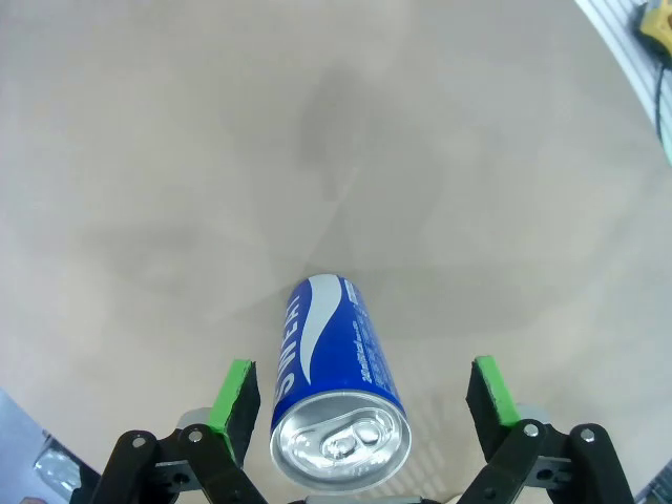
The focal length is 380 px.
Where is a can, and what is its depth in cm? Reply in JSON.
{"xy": [334, 394], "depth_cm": 12.3}
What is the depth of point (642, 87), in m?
0.224
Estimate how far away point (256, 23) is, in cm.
19.9
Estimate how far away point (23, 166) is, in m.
0.206
